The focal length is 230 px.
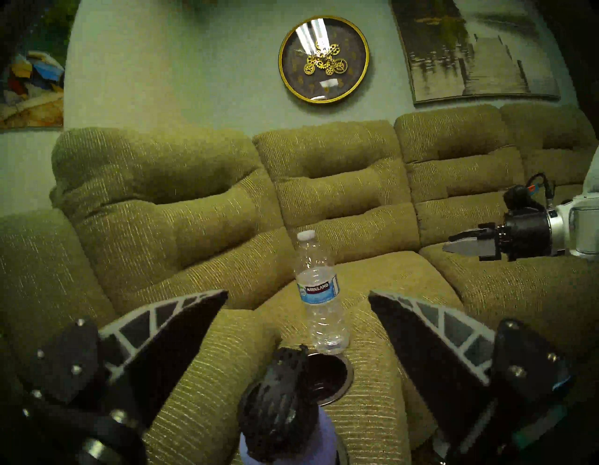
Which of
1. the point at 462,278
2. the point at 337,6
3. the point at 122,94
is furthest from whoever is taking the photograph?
the point at 337,6

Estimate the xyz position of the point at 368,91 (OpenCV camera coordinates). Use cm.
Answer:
(46.7, -91.8, 140.8)

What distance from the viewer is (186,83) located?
1.417 m

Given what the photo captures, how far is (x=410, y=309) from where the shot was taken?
0.279ft

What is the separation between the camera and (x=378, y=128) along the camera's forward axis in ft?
3.609

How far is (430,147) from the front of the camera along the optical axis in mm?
1047

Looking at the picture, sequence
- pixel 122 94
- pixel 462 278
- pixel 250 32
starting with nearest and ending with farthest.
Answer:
1. pixel 462 278
2. pixel 122 94
3. pixel 250 32

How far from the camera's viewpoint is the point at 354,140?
1.056 m

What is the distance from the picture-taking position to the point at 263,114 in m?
1.595

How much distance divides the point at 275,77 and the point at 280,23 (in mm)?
405

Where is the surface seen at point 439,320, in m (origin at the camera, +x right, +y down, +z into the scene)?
(0.050, 0.032, 0.075)

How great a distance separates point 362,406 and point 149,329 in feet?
0.945

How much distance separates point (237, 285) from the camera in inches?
27.19

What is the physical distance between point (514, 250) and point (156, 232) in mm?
752

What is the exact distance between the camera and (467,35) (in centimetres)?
110.6

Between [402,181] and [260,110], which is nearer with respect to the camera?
[402,181]

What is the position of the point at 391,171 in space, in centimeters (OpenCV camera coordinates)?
(44.5, -28.4, 105.7)

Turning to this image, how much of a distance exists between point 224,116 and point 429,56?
148.2 centimetres

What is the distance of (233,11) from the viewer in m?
1.441

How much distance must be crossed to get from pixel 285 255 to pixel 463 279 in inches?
23.47

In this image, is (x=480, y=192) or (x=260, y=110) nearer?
(x=480, y=192)

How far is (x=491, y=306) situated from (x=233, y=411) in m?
0.650

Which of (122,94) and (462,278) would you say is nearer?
(462,278)
